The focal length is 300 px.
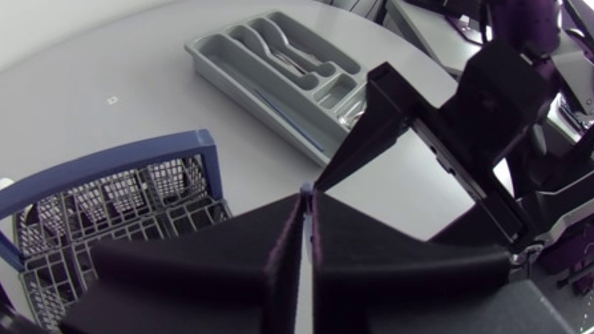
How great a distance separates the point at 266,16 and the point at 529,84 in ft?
2.065

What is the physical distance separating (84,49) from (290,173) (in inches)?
20.36

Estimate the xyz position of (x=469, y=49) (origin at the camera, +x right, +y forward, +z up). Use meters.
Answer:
(0.714, 1.025, 0.461)

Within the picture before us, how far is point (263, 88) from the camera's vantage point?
55.2cm

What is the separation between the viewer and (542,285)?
1271 millimetres

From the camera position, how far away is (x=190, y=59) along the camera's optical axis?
562 mm

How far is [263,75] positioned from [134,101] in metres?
0.243

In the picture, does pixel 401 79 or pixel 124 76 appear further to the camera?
pixel 124 76

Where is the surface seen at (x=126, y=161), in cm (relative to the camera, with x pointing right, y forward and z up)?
(-10.9, 17.3, 0.0)

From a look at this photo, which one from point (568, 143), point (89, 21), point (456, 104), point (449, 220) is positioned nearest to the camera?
point (456, 104)

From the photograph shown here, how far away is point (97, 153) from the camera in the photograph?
16.8cm

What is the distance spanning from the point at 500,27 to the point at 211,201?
0.911ft

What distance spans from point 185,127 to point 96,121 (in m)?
0.161

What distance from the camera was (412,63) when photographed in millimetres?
793

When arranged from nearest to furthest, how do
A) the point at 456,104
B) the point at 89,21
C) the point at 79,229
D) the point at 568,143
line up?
the point at 456,104, the point at 79,229, the point at 89,21, the point at 568,143

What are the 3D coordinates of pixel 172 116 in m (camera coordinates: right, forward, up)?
(-0.210, 0.470, 0.079)

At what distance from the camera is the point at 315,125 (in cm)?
52.8

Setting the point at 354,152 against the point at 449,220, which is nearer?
the point at 354,152

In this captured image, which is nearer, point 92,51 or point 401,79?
point 401,79

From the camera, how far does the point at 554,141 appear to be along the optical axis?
0.935 meters

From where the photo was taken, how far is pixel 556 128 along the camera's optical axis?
35.76 inches

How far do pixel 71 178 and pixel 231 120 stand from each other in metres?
0.361

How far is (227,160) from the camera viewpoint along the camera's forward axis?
0.453m
